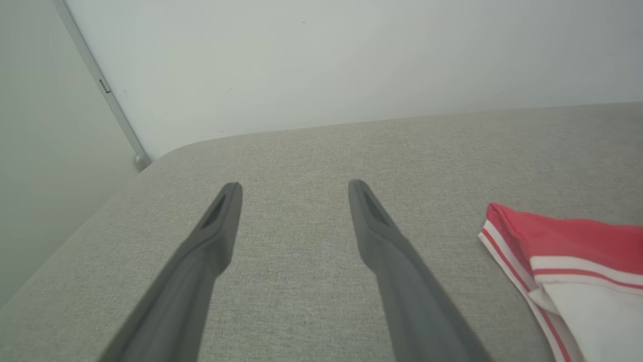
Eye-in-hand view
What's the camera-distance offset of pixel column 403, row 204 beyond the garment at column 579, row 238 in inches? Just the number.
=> 3.7
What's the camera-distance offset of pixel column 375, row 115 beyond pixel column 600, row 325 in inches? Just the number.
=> 19.5
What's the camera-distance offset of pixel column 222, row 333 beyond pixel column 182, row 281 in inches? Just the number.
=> 5.1
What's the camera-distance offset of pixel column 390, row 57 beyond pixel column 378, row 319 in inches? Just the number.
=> 15.0
